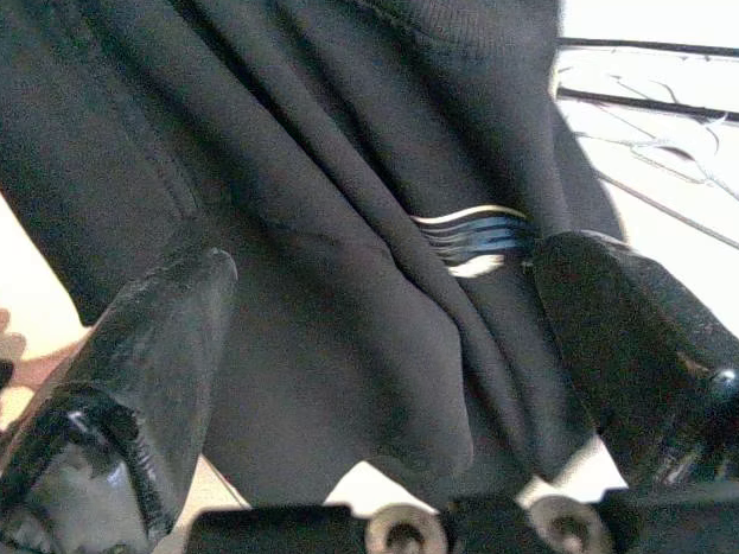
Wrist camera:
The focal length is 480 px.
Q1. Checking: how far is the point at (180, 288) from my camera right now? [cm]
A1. around 7.6 cm

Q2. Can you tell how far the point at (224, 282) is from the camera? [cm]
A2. around 8.9 cm

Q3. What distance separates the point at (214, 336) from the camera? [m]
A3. around 0.084 m

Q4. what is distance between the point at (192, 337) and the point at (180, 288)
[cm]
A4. around 0.8 cm

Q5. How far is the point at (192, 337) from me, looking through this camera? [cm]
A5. around 7.6 cm

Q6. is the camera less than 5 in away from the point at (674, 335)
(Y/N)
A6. Y

